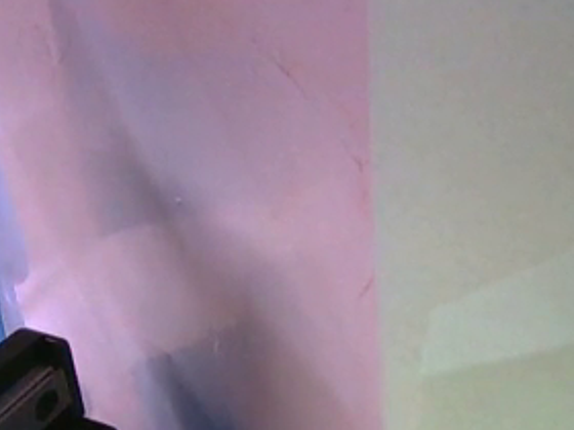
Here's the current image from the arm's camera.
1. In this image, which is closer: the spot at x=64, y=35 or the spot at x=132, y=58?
the spot at x=132, y=58
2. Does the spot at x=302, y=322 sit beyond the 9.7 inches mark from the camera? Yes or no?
no
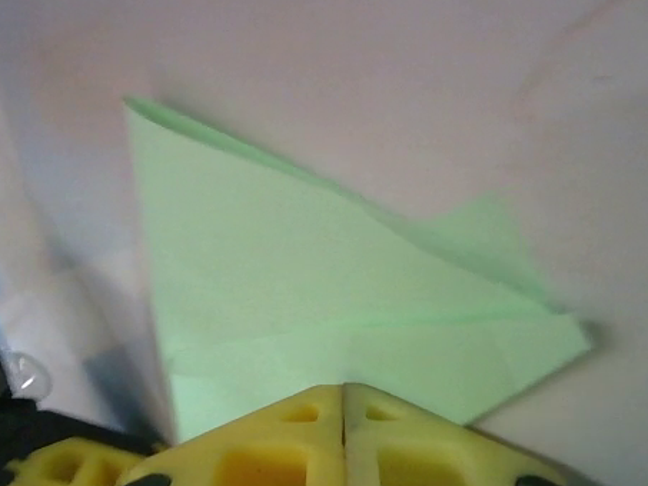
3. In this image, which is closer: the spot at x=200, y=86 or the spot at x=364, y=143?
the spot at x=364, y=143
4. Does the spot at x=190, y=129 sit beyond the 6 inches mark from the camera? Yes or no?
no
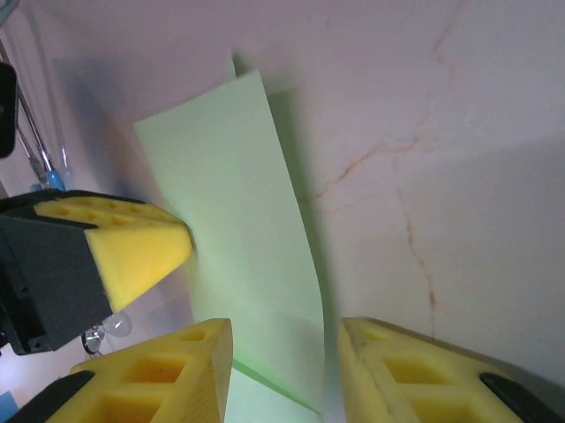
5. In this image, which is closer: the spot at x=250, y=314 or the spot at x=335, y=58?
the spot at x=335, y=58
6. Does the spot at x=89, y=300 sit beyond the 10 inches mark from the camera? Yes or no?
no
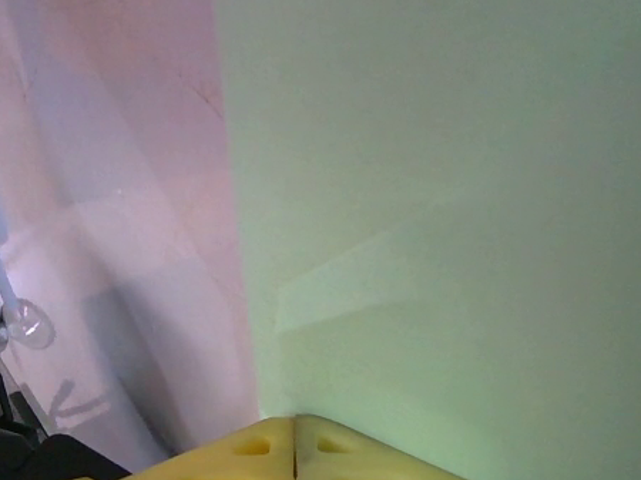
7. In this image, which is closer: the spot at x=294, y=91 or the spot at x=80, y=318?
the spot at x=294, y=91
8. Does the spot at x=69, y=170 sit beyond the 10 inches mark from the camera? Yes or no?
no
